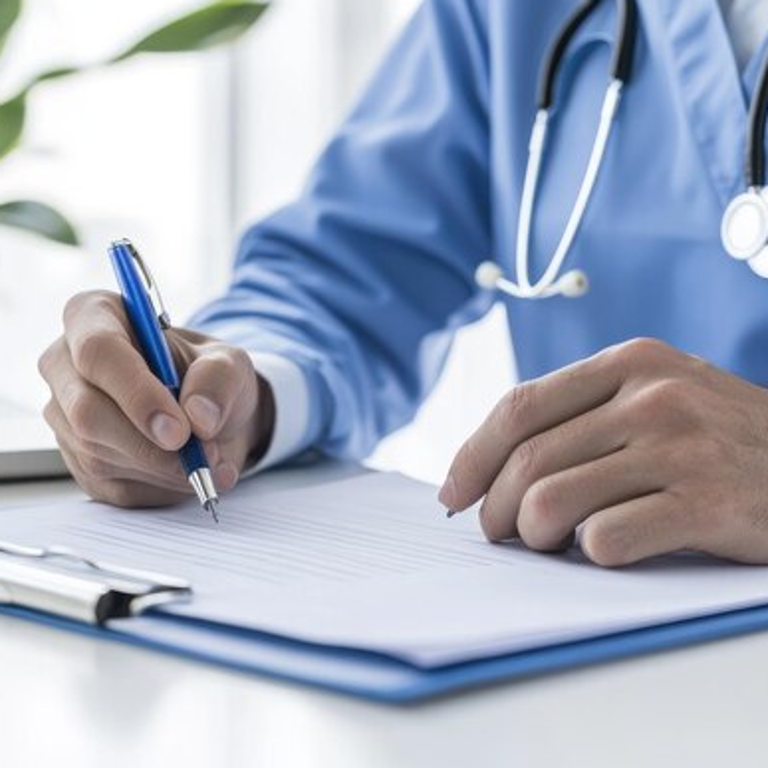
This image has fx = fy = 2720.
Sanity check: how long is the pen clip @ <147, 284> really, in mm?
About 40 mm, I think.
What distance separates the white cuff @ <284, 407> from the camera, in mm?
I'd say 1199 mm.
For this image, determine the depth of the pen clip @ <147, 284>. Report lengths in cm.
110.7 cm, roughly.
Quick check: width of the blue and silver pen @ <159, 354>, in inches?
I'd put it at 0.4 in.
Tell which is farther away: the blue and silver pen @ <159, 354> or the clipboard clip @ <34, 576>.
That's the blue and silver pen.
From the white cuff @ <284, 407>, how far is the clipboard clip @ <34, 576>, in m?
Around 0.291 m, point to point.
